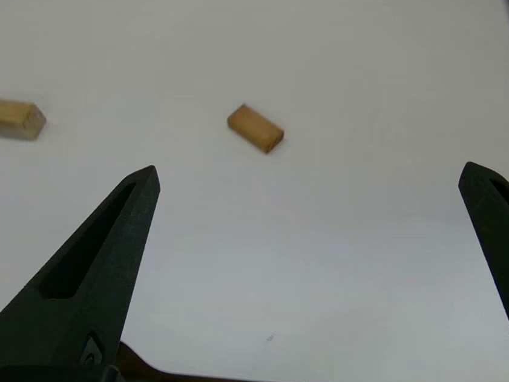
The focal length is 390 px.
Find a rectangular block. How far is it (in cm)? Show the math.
Pixel: (256, 129)
Opposite edges: (233, 112), (277, 144)
Size in the image = sqrt((277 - 233)^2 + (144 - 112)^2) = 54 px
True size: about 6.2 cm
Depth = focal length * true size / size in the image = 390 * 6.2 / 54 = 44.8 cm
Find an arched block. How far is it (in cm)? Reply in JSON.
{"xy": [8, 117], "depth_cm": 41.1}
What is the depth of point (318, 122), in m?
0.45
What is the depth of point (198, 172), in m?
0.41
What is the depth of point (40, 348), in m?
0.07
